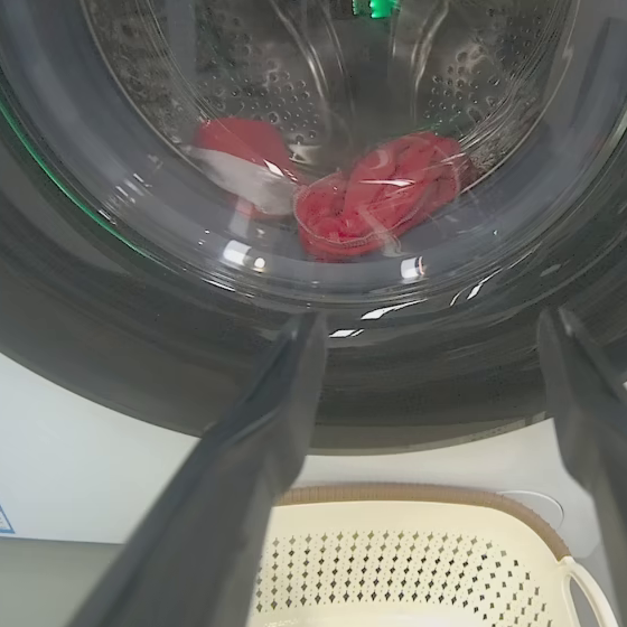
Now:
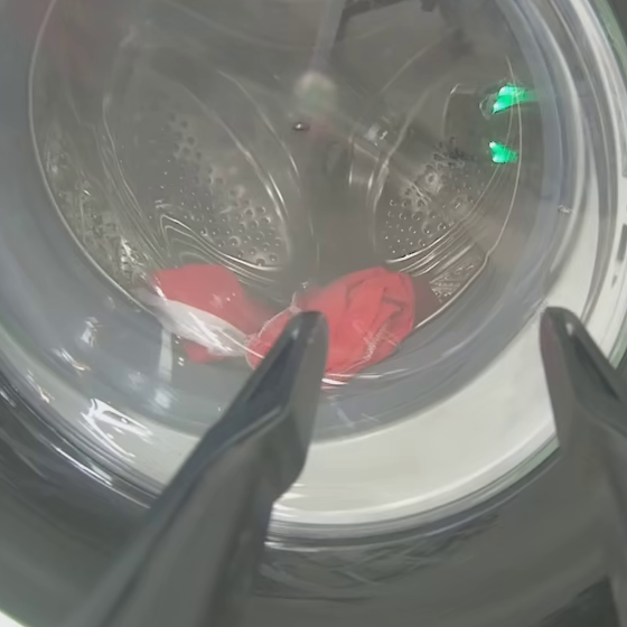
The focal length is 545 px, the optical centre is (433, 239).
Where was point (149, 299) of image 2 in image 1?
[196, 154]
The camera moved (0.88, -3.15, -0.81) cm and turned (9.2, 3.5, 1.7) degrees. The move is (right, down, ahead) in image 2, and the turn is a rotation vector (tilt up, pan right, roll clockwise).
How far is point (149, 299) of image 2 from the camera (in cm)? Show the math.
Same point in image 1: (196, 154)
Lens distortion: small
With the camera's turn undone = (196, 154) rotated by (-9.2, -3.5, -1.7) degrees = (157, 249)
Shift in y = 249 − 299 = -50 px
Pixels from centre = 249 − 239 = 10 px
Depth = (focal length × move down − pixels from centre × move ahead) ÷ shift = (545 × (-3.15) − 10 × (-0.81)) ÷ (-50) = (-1716.75 − (-8.1)) ÷ (-50) = -1708.65 ÷ (-50) = 34.2 cm
